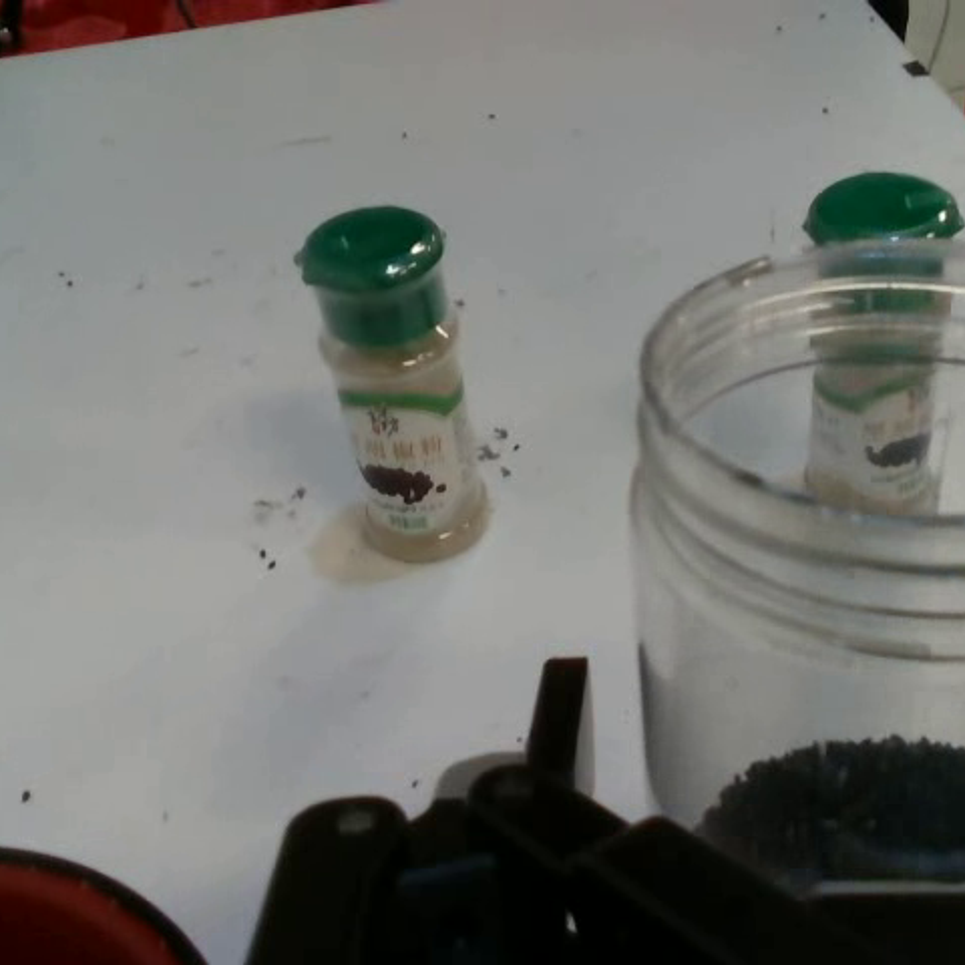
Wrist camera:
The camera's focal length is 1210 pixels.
Query: Ignore everything else; how wide is the jar at pixel <372, 262> (mm)? Roughly is fine.
Result: 34 millimetres
Query: What is the depth value of the jar at pixel <372, 262> (mm)? Roughly is fine.
Result: 309 millimetres
